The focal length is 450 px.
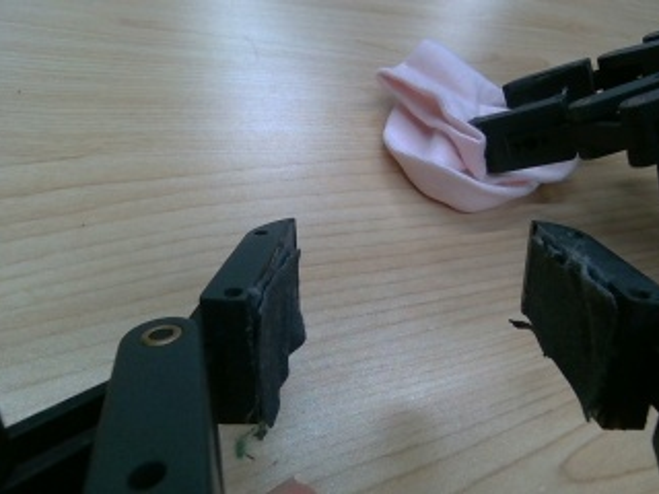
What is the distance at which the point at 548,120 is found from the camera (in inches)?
6.39

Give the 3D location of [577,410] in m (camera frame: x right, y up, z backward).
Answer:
(0.075, -0.049, -0.128)

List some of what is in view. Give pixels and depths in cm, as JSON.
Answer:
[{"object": "bunched sock", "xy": [431, 145], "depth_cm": 18.6}]

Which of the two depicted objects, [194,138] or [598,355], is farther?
[194,138]

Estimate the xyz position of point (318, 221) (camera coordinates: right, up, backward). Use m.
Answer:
(-0.004, 0.009, -0.156)

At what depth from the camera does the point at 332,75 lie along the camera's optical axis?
0.22 meters

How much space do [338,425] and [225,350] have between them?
0.179 ft

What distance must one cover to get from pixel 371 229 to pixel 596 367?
0.10 m

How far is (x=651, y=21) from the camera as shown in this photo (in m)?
0.43

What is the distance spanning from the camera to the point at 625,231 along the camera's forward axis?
0.19m

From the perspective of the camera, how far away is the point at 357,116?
0.20 metres

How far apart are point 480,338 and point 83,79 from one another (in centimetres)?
17.4

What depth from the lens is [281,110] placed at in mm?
192

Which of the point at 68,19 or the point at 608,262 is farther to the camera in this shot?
the point at 68,19

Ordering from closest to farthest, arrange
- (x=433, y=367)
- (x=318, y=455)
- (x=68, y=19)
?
(x=318, y=455) → (x=433, y=367) → (x=68, y=19)

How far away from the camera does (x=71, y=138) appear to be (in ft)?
0.52

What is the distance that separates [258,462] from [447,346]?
6.3 centimetres

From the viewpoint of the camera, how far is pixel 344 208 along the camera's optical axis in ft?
0.53
